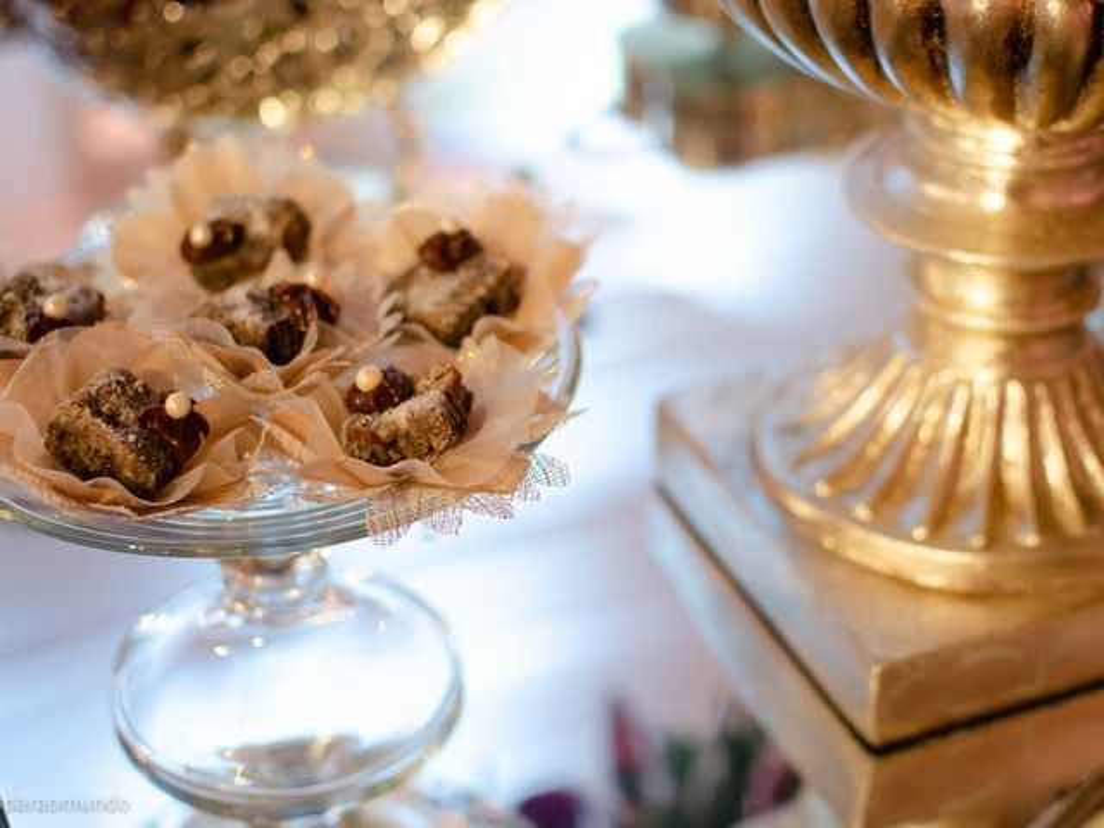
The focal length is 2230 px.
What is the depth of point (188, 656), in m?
0.621
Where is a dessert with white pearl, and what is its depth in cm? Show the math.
Position in the image: (126, 432)
Edge pixels: (47, 426), (206, 437)
Size in pixels = √((206 - 47)² + (437 - 426)²) = 159 px
Physical size ≈ 3.7 cm
Distance = focal length × physical size / size in pixels = 2230 × 3.7 / 159 = 51.9 cm
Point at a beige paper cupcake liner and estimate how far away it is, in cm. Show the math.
Position in the image: (449, 471)
Edge pixels: (269, 444), (545, 413)
Size in pixels = √((545 - 269)² + (444 - 413)²) = 278 px
Physical size ≈ 6.5 cm
Distance = focal length × physical size / size in pixels = 2230 × 6.5 / 278 = 52.1 cm
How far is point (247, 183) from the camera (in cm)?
62.0
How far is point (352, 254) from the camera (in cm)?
61.2
